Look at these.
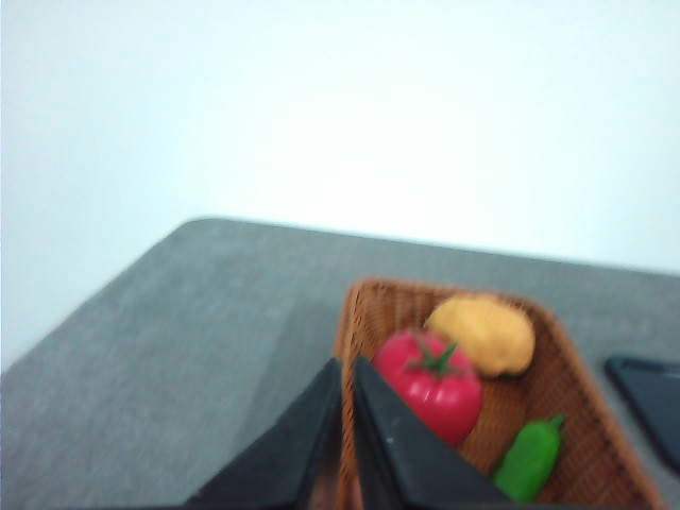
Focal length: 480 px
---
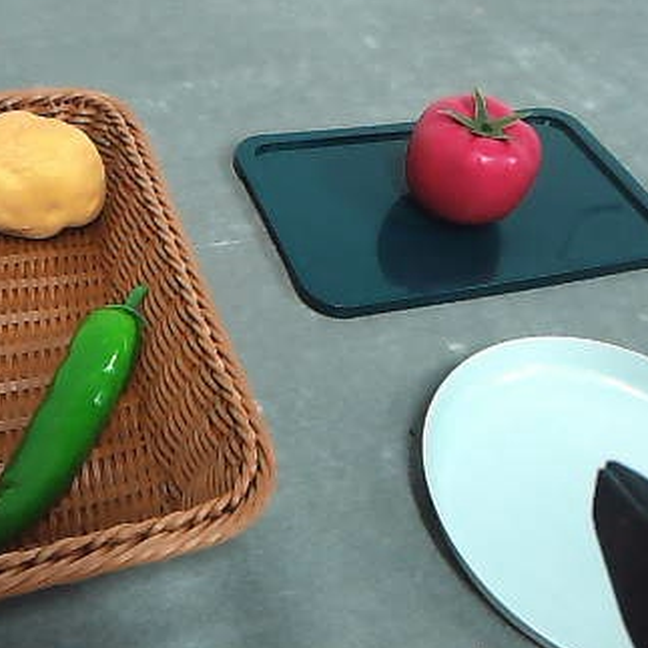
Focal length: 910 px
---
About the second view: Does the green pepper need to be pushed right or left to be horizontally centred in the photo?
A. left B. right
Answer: B
